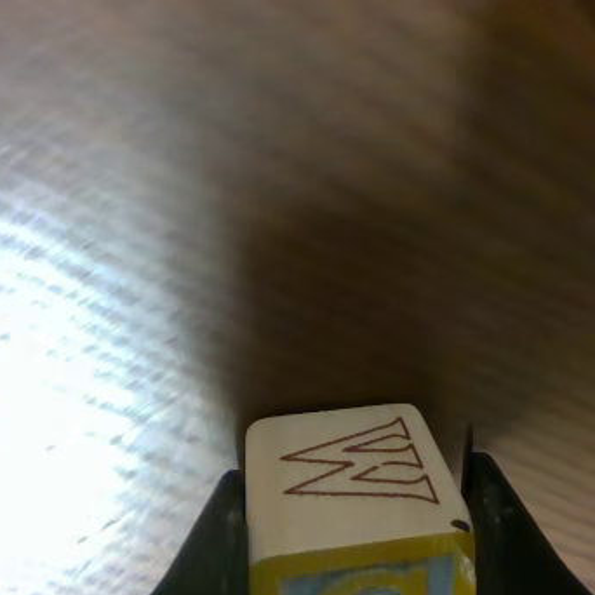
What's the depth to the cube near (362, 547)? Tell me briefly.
About 7.1 centimeters from the camera.

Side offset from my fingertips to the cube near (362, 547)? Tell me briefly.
0.3 centimeters right, roughly.

